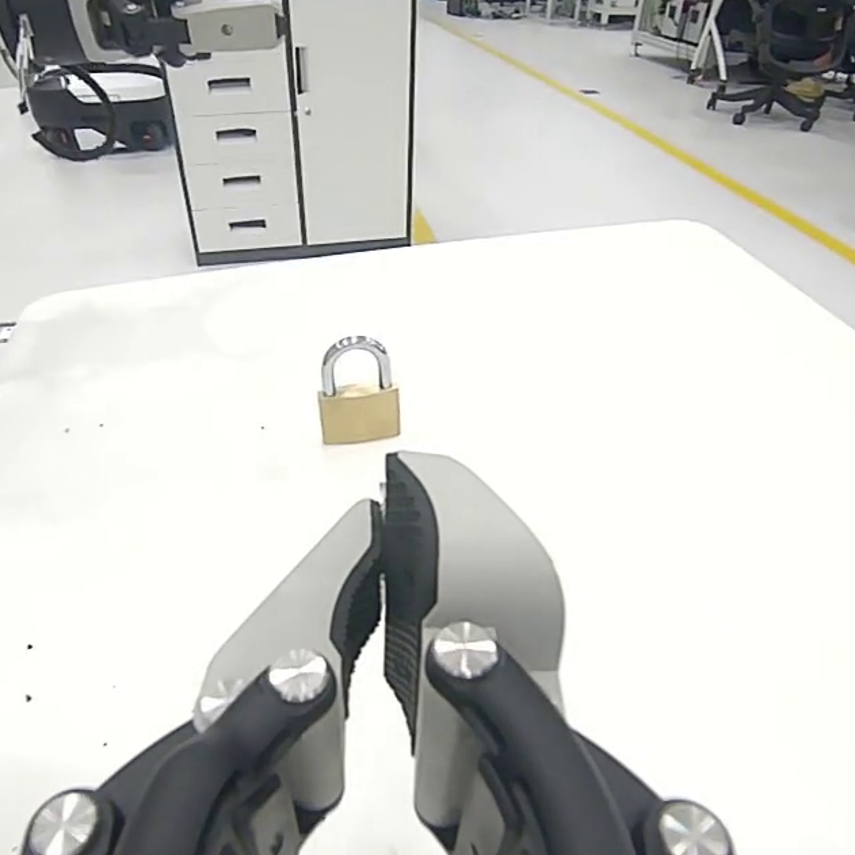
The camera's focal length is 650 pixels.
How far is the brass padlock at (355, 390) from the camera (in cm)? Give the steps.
Actual size ≈ 4.1 cm
Endpoints: (321, 390), (397, 390)
Apparent size = 397 - 321 = 76 px
Distance from the camera = focal length × actual size / apparent size = 650 × 4.1 / 76 = 35.1 cm
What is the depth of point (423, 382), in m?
0.411
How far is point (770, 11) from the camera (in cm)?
326.7
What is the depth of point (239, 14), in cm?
32.0
